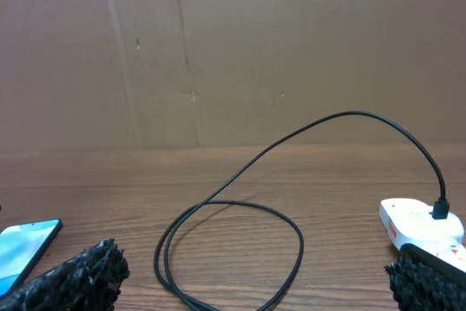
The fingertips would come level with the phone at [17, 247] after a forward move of 202 millimeters.
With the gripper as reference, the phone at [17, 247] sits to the left.
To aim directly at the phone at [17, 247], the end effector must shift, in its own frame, down.
